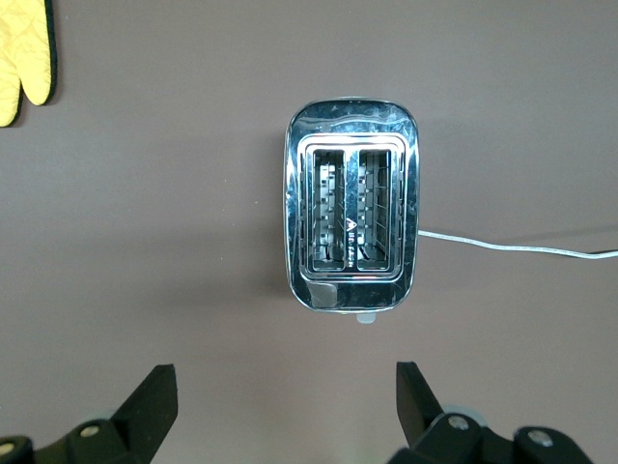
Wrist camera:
Please tell me the depth of the toaster near x=353, y=221 as seen from the camera. (Unit: inches) Just the number.
16.9
What distance is point x=58, y=51 from the camera at? (Unit: inches) Just the number.
22.8
Measure how far point x=450, y=61 and the toaster near x=353, y=221 are from each other. (Unit: inches) Just the number.
13.0
How far back from the lens is point x=348, y=150? (Unit: inches) Just the number.
16.3
Point x=315, y=120 from point x=325, y=45, distance? (Unit: inches) Just the number.
9.1
Which one's nearer, point x=450, y=61 or point x=315, y=120?
point x=315, y=120
